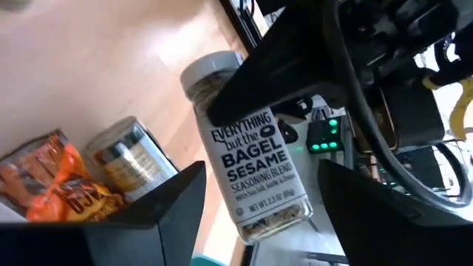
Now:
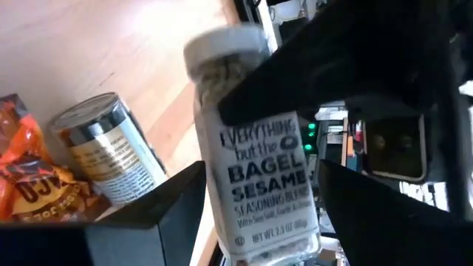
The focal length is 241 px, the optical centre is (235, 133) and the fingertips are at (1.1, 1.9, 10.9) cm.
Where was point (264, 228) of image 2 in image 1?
[258, 199]
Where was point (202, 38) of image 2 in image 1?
[191, 66]
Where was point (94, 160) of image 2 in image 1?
[123, 174]
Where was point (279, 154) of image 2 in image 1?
[260, 140]
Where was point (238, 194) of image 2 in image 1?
[232, 175]
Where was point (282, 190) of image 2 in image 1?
[268, 168]
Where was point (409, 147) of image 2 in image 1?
[382, 122]
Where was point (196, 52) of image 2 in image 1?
[189, 77]
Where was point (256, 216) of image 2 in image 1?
[249, 190]
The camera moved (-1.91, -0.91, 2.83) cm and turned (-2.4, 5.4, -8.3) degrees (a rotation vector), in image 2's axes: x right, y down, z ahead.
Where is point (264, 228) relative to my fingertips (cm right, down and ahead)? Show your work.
In image 1: (258, 199)
Lens distortion: small
Without the rotation = (258, 199) rotated by (2.4, -5.4, 8.3) degrees = (226, 189)
Parallax in y = 189 - 228 = -39 px
Pixels from centre = 189 - 133 = 56 px
Depth = (focal length * move down - pixels from centre * move ahead) / parallax = (241 * (-0.91) - 56 * 2.83) / (-39) = (-219.31 - 158.48) / (-39) = -377.79 / (-39) = 9.7 cm
Right of the camera = (x - centre x) * depth / focal length = (264 - 235) * 9.7 / 241 = 1.2 cm
Down from the camera = (y - centre y) * depth / focal length = (228 - 133) * 9.7 / 241 = 3.8 cm
From the fingertips = (right, down, depth) - fingertips = (1.2, 3.8, 9.7) - (1.1, 1.9, 10.9) = (0.1, 1.9, -1.2) cm
Between the fingers? maybe
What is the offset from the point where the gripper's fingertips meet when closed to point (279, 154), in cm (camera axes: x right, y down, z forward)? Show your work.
In image 1: (260, 140)
Lens distortion: small
Without the rotation = (260, 140) rotated by (2.4, -5.4, 8.3) degrees = (237, 132)
Parallax in x = 237 - 279 = -42 px
Pixels from centre = 237 - 235 = 2 px
Depth = (focal length * move right - pixels from centre * move ahead) / parallax = (241 * (-1.91) - 2 * 2.83) / (-42) = (-460.31 - 5.66) / (-42) = -465.97 / (-42) = 11.1 cm
Right of the camera = (x - centre x) * depth / focal length = (279 - 235) * 11.1 / 241 = 2.0 cm
Down from the camera = (y - centre y) * depth / focal length = (154 - 133) * 11.1 / 241 = 1.0 cm
From the fingertips = (right, down, depth) - fingertips = (2.0, 1.0, 11.1) - (1.1, 1.9, 10.9) = (0.9, -0.9, 0.2) cm
Between the fingers? yes
